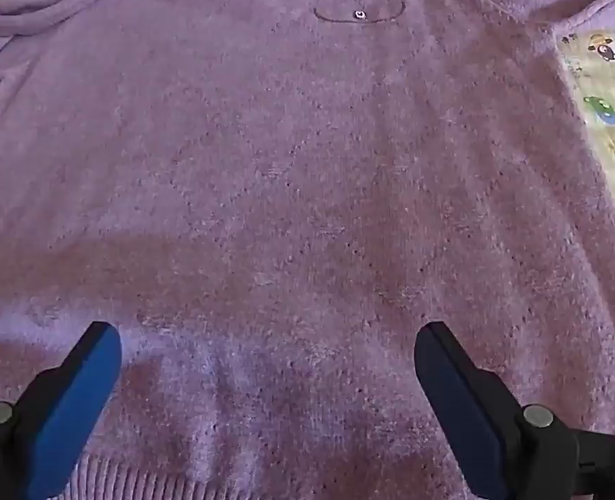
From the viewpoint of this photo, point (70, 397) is 8 cm away.
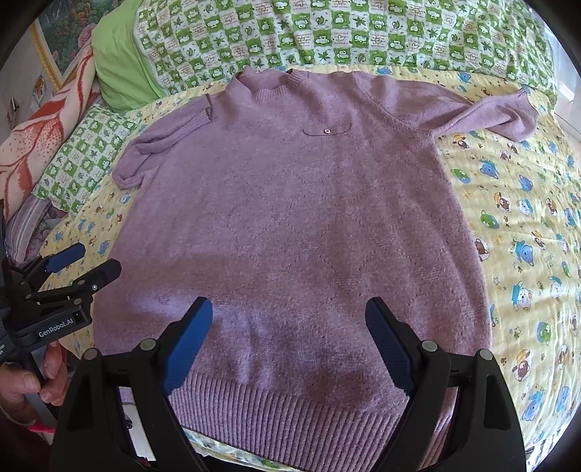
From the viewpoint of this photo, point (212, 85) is 40 cm away.
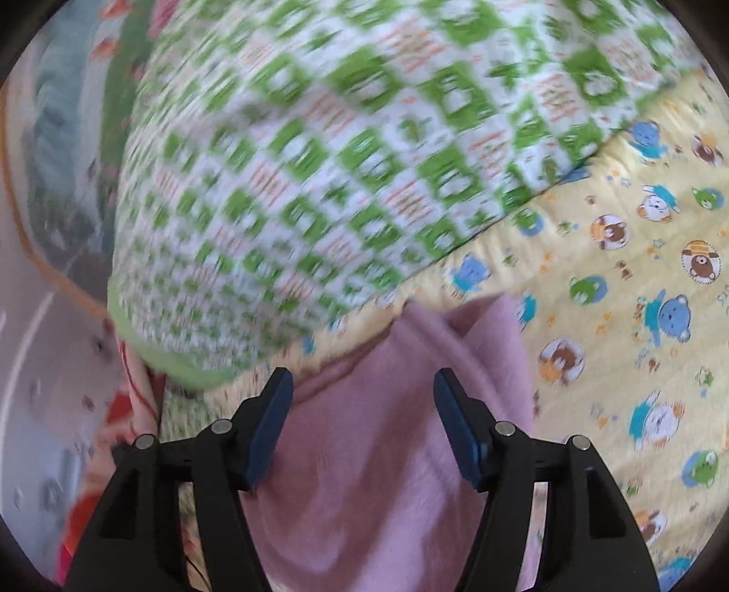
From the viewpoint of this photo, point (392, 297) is 24 cm away.
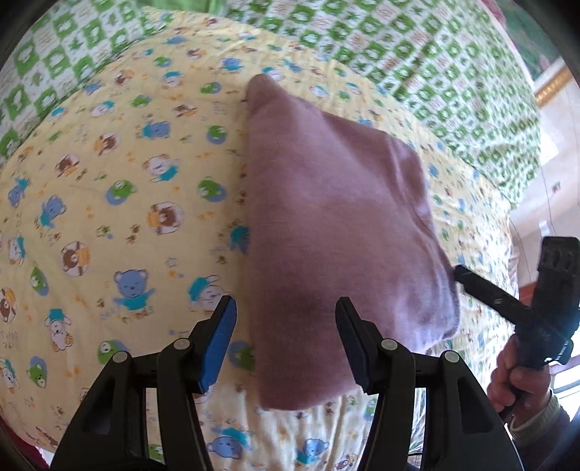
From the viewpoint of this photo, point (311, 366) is 15 cm away.
